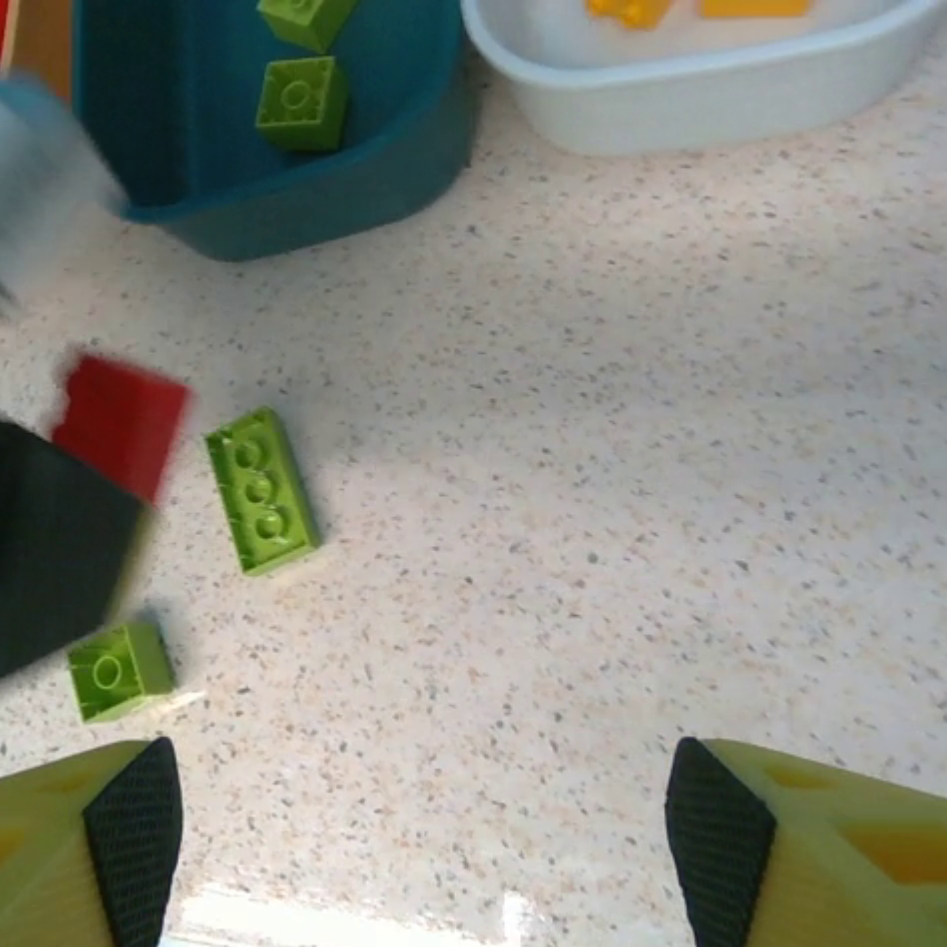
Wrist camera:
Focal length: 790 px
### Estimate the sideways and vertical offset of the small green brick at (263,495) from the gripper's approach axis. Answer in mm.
Left: 63 mm, then down: 72 mm.

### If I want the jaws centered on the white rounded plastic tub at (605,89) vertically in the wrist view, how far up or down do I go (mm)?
Up: 77 mm.

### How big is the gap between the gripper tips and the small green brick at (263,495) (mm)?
238 mm.

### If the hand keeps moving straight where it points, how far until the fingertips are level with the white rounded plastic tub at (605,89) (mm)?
213 mm.

